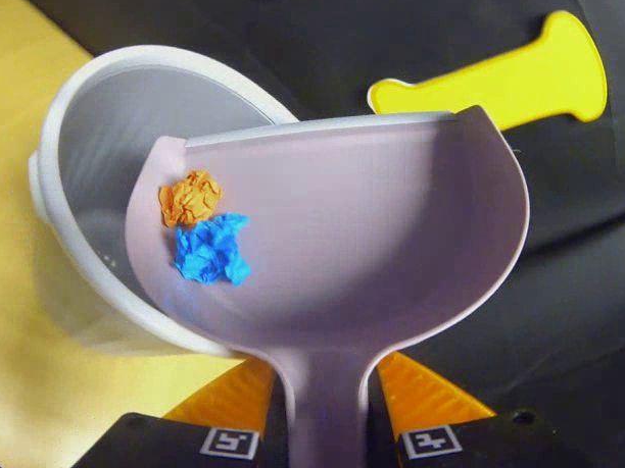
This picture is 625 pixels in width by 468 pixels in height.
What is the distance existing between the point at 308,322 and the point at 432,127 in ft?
0.441

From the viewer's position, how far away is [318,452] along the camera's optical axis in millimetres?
80

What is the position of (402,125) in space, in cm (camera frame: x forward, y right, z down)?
(16.8, 5.0, -6.8)

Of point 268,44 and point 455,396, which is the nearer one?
point 455,396

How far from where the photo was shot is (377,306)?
0.485 ft

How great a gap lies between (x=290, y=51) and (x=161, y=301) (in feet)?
1.263

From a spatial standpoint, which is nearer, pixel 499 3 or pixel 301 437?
pixel 301 437

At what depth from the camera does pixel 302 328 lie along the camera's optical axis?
14.8 cm

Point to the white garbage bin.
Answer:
[121, 127]

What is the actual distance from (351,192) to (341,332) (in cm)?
8.0

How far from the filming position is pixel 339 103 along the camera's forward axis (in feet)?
1.402

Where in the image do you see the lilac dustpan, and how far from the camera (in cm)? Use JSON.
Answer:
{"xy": [366, 240], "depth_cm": 16.0}

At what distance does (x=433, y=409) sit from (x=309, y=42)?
1.427ft

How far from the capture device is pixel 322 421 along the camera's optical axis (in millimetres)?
91

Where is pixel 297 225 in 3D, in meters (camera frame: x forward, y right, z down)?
(0.168, -0.008, -0.005)

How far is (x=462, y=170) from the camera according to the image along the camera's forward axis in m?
0.159

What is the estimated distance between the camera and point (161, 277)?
0.144 m

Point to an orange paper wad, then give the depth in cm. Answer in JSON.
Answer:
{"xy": [191, 198], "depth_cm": 17.0}

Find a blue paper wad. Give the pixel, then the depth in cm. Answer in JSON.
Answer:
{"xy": [212, 250], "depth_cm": 16.6}

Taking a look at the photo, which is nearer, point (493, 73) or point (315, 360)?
point (315, 360)

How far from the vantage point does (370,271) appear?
0.156m
